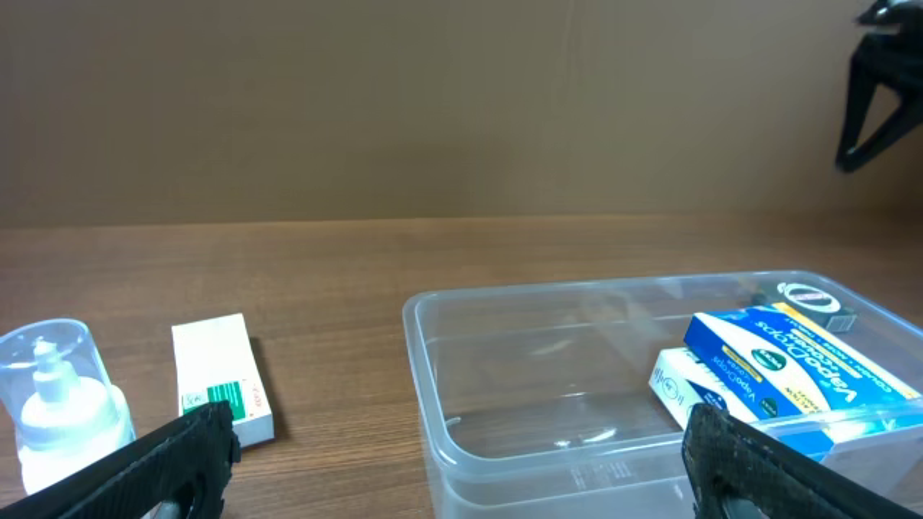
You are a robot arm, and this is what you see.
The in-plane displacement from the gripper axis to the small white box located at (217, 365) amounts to 169 millimeters to the left and 133 millimeters down.
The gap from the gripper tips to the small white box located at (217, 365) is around 282 millimeters.
